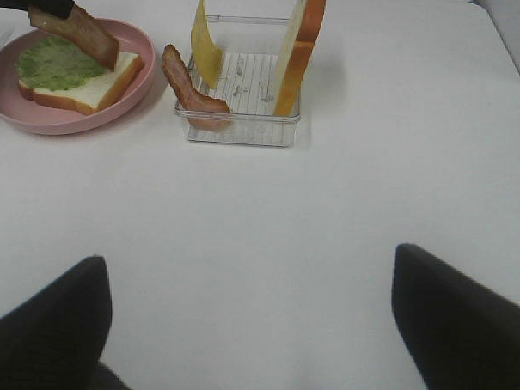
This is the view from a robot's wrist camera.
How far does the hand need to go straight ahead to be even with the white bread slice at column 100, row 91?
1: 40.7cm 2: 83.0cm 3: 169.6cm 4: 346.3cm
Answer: 1
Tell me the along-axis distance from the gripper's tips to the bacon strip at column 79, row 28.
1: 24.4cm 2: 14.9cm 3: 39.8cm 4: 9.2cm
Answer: 3
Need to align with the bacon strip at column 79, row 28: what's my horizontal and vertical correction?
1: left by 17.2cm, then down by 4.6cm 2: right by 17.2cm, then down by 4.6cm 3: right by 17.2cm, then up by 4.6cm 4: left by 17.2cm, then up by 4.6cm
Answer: 4
